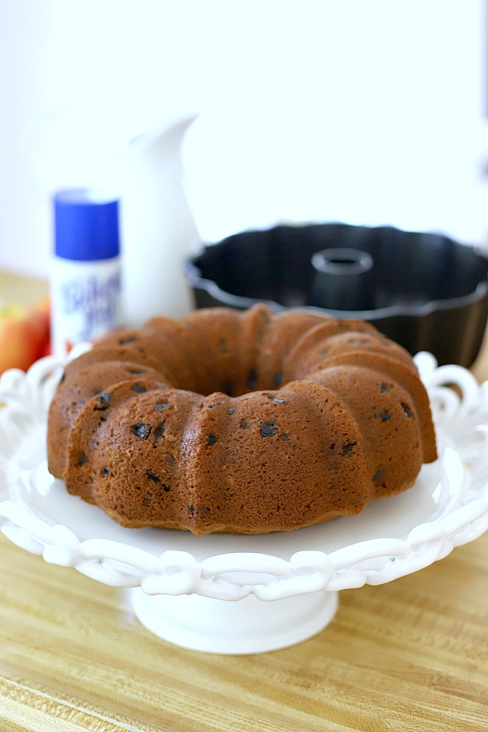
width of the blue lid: 0.2 feet
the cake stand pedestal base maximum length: 0.5 feet
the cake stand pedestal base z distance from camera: 3.0 feet
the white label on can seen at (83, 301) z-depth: 4.0 feet
